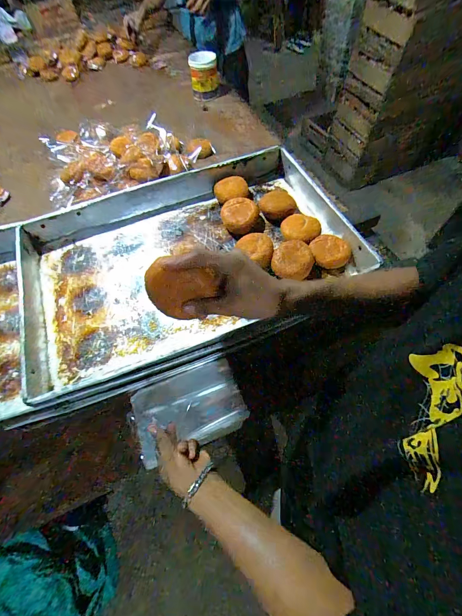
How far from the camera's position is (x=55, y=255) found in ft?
2.093

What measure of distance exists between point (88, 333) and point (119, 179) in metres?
0.550

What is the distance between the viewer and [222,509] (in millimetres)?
381

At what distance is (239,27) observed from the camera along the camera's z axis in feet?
4.680

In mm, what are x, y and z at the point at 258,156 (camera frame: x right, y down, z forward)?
(66, -362, 686)

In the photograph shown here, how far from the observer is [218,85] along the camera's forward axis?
124.4 cm

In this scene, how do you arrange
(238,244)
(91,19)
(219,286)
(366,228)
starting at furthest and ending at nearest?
(91,19) > (366,228) > (238,244) > (219,286)

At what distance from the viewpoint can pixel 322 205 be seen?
2.138 ft

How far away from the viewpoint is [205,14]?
1.377 meters

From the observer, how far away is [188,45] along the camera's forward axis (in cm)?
147.2

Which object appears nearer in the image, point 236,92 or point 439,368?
point 439,368

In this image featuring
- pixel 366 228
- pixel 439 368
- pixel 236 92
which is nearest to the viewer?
pixel 439 368

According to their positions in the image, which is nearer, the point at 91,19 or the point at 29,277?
the point at 29,277

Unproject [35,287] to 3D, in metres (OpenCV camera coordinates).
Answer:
(-0.402, -0.043, 0.593)

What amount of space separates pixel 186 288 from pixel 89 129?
1.116 metres

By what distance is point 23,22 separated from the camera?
68.27 inches

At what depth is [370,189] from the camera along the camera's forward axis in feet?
2.595

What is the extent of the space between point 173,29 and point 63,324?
1855 millimetres

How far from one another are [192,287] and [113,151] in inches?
35.25

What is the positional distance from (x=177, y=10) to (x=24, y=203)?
127.8cm

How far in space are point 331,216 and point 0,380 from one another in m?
0.716

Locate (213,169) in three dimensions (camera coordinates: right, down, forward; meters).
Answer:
(-0.042, -0.329, 0.685)

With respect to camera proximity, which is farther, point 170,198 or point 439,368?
point 170,198
